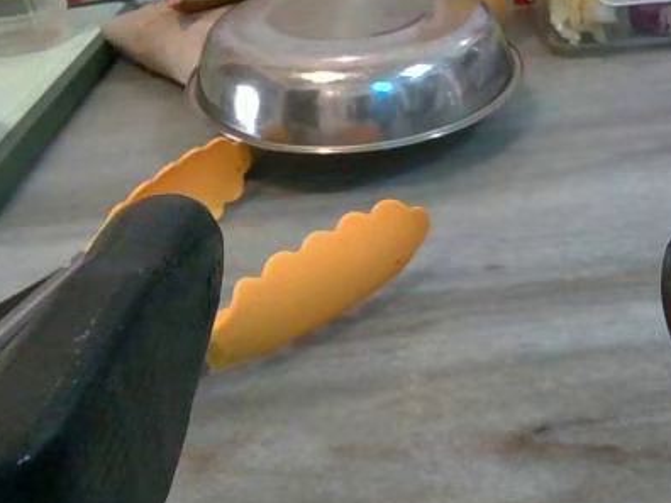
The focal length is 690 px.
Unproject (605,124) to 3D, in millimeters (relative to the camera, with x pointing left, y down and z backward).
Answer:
(-129, -60, -317)

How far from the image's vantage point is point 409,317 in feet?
0.753

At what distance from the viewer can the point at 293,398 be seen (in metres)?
0.210

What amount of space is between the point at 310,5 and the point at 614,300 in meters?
0.211

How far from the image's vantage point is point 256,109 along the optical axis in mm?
308

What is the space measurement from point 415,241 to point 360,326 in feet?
0.111

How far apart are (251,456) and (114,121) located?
27.5 centimetres

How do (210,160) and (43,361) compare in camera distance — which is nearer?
(43,361)

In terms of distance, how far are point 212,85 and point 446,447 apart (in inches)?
8.32

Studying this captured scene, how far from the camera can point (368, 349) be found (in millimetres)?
221

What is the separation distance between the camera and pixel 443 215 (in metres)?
0.277

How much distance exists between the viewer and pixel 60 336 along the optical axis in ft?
0.223

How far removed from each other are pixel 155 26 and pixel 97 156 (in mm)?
118

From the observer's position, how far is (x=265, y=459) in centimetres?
19.4

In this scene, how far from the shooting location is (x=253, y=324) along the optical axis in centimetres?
21.0

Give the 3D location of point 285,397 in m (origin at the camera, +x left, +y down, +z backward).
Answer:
(0.014, 0.043, -0.211)

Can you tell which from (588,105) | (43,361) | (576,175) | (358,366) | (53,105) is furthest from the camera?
(53,105)

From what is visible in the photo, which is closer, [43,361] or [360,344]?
[43,361]

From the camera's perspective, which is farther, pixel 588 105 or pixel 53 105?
pixel 53 105

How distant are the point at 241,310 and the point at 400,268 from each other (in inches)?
2.22

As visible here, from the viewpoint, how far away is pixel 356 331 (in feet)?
0.752

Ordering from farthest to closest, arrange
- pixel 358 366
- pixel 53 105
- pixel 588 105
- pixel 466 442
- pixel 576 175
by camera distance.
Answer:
pixel 53 105
pixel 588 105
pixel 576 175
pixel 358 366
pixel 466 442

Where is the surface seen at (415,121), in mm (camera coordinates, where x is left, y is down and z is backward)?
(-35, -56, -292)
